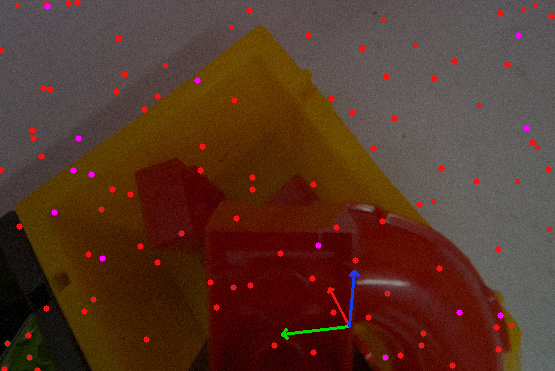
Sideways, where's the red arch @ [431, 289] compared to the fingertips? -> 3.8 centimeters right.
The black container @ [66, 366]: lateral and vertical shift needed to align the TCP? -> 7.3 centimeters left / 1.9 centimeters down.
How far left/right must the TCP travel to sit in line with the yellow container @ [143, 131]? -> 5.3 centimeters left.
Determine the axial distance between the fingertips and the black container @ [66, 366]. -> 1.2 centimeters.
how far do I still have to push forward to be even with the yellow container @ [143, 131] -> 6.4 centimeters.
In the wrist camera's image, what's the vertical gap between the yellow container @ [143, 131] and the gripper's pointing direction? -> 4.2 centimeters up.
